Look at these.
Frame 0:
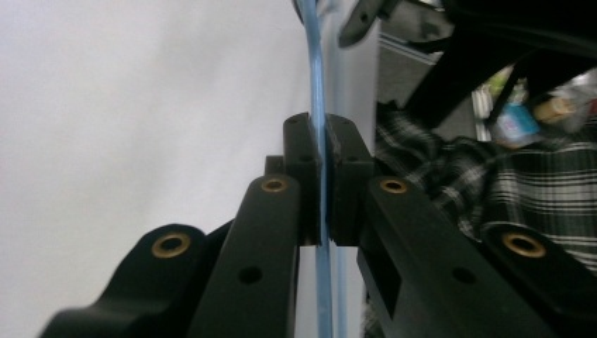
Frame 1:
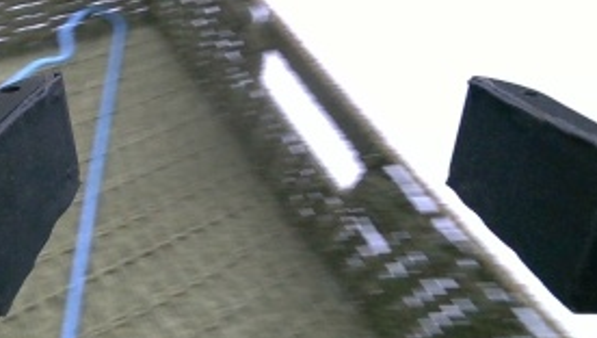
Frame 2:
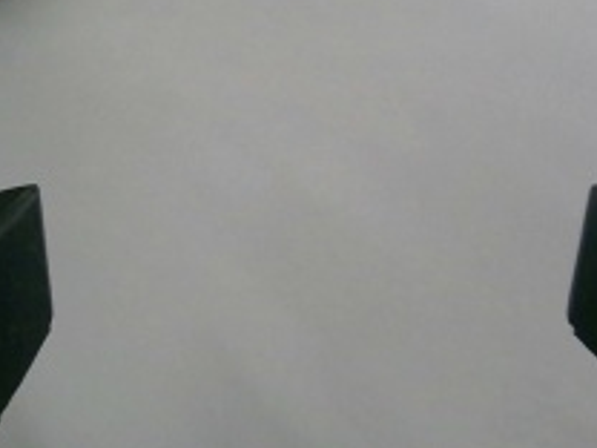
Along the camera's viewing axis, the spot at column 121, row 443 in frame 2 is 223mm out.
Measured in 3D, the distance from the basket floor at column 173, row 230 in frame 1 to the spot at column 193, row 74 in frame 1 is 125mm.
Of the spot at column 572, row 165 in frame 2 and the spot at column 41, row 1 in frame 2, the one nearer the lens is the spot at column 572, row 165 in frame 2.
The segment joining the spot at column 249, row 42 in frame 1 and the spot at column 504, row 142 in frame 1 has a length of 186mm.
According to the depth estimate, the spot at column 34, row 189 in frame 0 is 185mm from the camera.
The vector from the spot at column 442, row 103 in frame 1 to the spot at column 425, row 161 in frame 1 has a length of 72mm.
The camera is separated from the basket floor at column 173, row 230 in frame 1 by 269mm.
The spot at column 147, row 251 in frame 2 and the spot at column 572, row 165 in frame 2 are 181mm apart.
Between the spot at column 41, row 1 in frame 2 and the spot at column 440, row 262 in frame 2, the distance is 283mm.
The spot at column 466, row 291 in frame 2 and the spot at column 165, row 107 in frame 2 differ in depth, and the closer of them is the spot at column 466, row 291 in frame 2.
